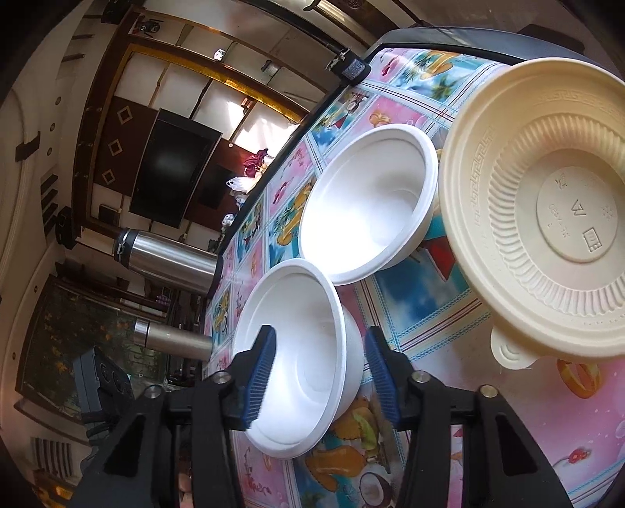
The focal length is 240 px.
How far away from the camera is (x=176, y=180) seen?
2.003m

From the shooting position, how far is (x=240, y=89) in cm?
156.8

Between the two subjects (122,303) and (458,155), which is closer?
(458,155)

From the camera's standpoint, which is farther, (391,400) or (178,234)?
(178,234)

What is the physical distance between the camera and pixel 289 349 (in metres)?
0.221

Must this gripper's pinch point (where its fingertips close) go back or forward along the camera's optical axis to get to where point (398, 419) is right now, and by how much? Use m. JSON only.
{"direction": "back", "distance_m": 0.065}

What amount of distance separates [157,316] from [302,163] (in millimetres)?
3619

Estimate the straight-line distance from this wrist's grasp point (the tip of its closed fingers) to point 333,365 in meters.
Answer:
0.072

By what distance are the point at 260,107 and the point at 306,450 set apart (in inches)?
93.20

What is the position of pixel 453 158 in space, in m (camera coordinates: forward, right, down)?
(0.099, 0.069, -0.056)

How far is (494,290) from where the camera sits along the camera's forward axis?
7.2 centimetres

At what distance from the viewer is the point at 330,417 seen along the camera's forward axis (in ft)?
0.343

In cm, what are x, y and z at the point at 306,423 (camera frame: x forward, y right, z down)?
(16.1, -1.0, 12.1)

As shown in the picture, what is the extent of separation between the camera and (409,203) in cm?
17.5

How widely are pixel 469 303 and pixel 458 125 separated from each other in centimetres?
10.0

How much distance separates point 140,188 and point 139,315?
1889 mm

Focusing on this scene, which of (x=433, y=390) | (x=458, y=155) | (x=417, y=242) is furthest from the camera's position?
(x=417, y=242)

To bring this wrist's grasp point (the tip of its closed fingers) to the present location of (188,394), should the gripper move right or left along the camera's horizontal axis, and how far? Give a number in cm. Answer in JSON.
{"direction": "left", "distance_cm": 5.1}

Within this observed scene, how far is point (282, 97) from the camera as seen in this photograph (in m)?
1.699

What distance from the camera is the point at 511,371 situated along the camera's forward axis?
3.33 inches

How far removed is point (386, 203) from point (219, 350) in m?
0.422

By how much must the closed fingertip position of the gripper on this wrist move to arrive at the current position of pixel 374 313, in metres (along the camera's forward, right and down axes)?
(0.044, 0.039, -0.004)

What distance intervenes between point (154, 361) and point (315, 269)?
3478 mm

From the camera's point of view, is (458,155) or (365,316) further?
(365,316)

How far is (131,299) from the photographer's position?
2.761 m

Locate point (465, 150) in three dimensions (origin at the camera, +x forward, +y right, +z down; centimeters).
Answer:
(9.8, 7.6, -6.2)

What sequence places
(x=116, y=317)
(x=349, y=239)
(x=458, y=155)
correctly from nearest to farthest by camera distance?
(x=458, y=155)
(x=349, y=239)
(x=116, y=317)
